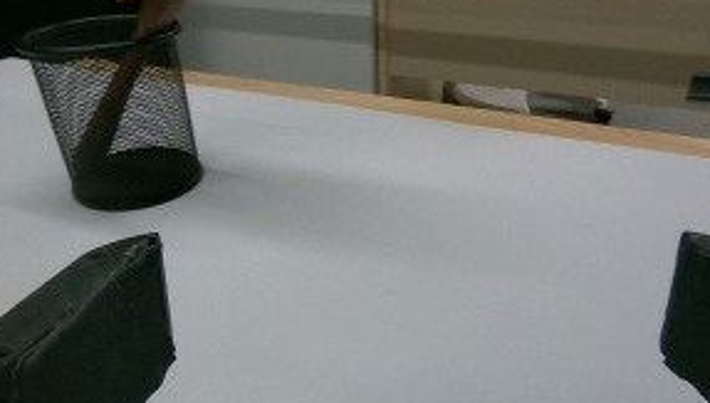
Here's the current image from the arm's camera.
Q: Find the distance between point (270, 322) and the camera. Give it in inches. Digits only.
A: 9.2
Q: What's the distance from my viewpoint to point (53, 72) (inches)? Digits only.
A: 11.3
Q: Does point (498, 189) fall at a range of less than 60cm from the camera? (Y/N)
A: Y
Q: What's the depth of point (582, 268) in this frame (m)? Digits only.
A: 0.261
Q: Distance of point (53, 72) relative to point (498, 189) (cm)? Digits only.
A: 26.0
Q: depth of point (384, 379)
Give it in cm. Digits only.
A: 20.4
